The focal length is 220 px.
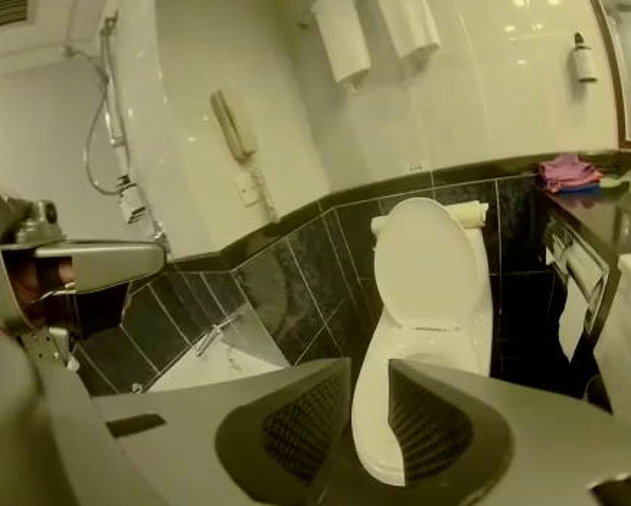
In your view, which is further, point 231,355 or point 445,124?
point 231,355

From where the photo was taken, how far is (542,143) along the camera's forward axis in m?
0.409

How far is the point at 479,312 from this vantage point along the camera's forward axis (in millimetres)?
598

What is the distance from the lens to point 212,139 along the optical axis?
58.3cm

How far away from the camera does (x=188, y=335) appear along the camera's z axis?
1173 mm

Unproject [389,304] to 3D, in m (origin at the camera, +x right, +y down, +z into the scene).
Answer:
(0.267, 0.194, 0.752)

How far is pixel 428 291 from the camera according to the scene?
2.137ft

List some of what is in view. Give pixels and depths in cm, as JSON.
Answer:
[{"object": "lid", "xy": [427, 265], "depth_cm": 63.6}, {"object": "seat", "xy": [414, 352], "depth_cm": 63.3}]

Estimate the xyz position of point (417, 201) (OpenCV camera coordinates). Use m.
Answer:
(0.306, -0.162, 0.604)

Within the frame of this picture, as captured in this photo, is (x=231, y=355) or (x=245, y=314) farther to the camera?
(x=231, y=355)

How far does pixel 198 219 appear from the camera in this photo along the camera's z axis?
0.597m

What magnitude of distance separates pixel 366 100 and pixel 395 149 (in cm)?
22.1

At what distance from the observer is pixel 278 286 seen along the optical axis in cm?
74.5

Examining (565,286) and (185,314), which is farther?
(185,314)

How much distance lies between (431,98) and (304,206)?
616mm

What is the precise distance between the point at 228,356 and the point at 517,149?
1510 millimetres

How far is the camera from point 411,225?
63.7 cm

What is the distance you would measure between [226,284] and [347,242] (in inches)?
23.87
